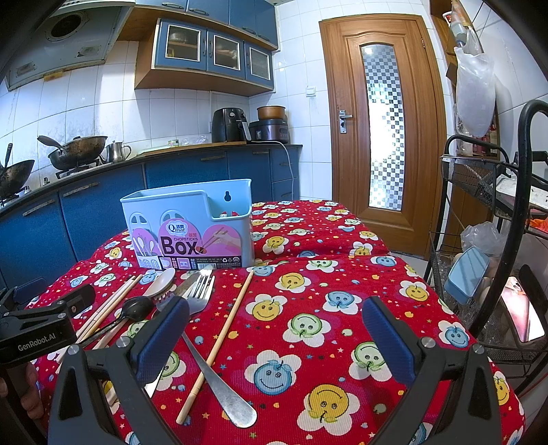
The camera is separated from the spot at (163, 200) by 9.1 in.
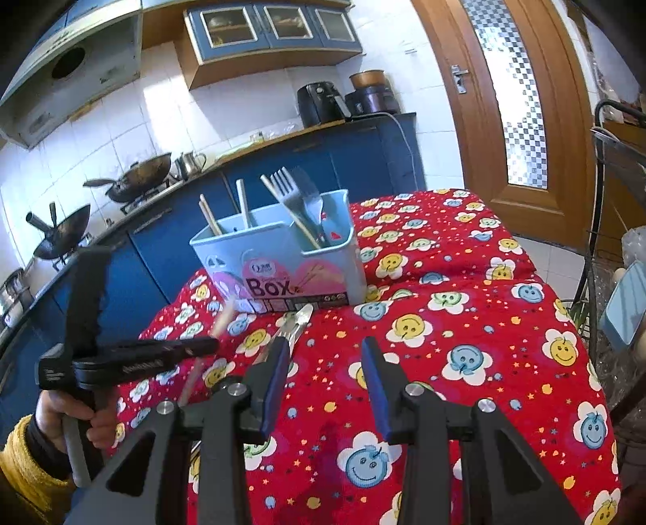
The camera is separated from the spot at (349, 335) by 8.7 in.
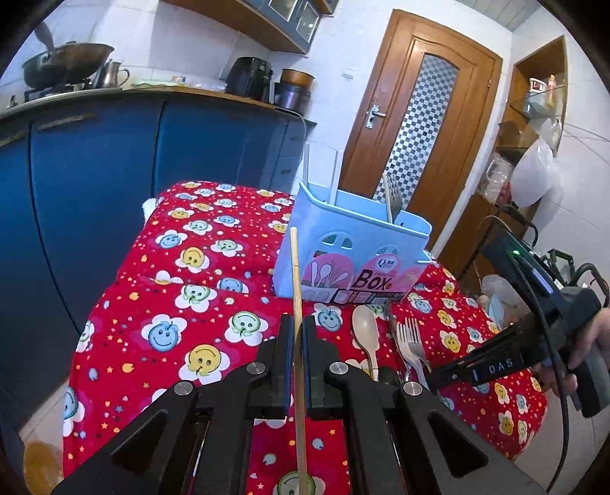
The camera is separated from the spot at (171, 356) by 6.0 in.
